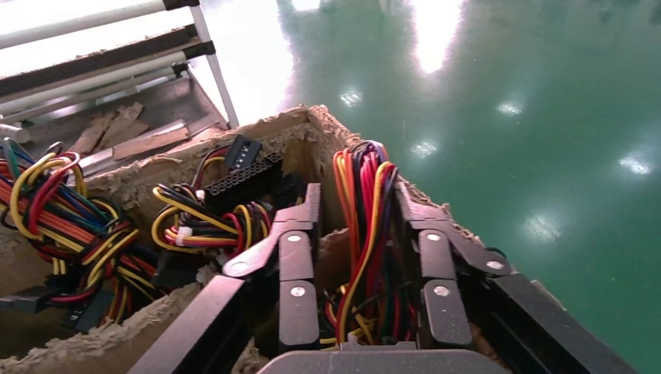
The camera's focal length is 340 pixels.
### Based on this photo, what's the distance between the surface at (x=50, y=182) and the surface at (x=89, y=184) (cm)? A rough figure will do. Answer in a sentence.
The actual distance between the surface at (x=50, y=182) and the surface at (x=89, y=184) is close to 3 cm.

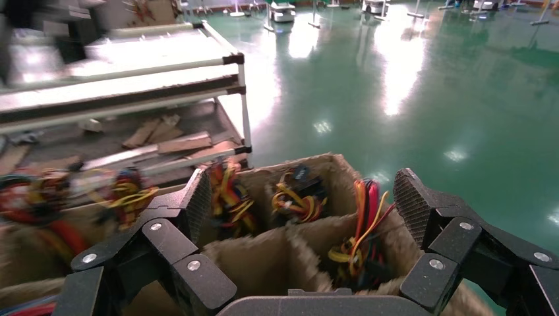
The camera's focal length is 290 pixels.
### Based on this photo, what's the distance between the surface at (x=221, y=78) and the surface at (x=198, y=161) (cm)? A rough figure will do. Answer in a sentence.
The actual distance between the surface at (x=221, y=78) and the surface at (x=198, y=161) is close to 38 cm.

